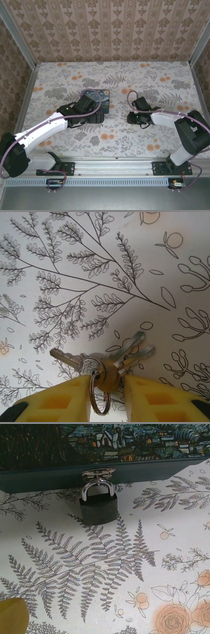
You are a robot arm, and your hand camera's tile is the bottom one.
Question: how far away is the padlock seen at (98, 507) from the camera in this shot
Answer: 18.0 centimetres

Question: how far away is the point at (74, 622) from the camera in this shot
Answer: 20.3 centimetres

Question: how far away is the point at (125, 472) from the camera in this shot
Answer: 16.5 centimetres

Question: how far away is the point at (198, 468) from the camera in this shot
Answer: 21.7 centimetres

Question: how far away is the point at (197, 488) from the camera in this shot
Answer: 21.7 centimetres

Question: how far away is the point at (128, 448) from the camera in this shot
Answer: 13.4 centimetres

